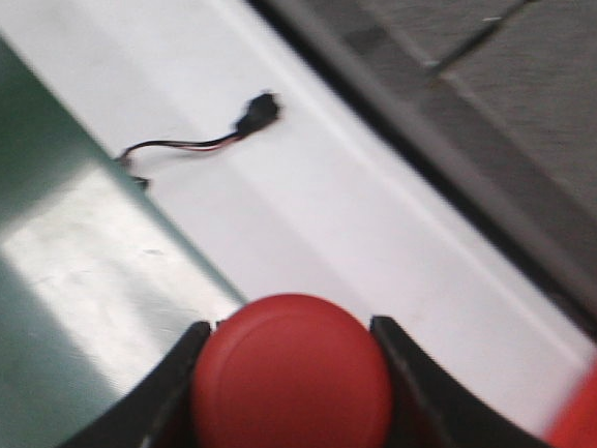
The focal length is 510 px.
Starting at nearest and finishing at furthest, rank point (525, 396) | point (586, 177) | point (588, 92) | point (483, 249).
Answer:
point (586, 177) → point (588, 92) → point (525, 396) → point (483, 249)

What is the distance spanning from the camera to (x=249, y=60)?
1.277 feet

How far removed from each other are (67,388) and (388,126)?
10.95 inches

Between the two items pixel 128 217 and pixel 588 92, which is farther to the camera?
pixel 588 92

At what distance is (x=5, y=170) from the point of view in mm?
261

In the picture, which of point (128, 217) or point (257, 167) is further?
point (257, 167)

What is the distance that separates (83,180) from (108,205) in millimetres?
19

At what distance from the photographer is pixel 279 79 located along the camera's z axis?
0.388 m

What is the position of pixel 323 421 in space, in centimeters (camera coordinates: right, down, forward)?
(0.4, 3.2, 8.5)

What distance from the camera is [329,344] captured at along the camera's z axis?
0.296 feet

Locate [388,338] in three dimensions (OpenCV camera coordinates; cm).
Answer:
(1.8, 2.3, 10.3)

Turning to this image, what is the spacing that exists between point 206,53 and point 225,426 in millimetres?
347

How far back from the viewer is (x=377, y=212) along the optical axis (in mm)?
367

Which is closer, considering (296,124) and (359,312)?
(359,312)

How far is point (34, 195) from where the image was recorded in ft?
0.849

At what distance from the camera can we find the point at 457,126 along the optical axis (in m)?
0.324

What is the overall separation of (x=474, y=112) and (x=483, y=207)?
0.302ft

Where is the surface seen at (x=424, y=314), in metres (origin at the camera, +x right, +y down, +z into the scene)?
(0.086, 0.061, 0.349)

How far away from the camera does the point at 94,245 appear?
0.254m

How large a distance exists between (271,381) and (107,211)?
0.201 m

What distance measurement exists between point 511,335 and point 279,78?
9.81 inches

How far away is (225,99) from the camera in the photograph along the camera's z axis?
1.225ft

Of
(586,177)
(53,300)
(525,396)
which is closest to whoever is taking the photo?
(53,300)
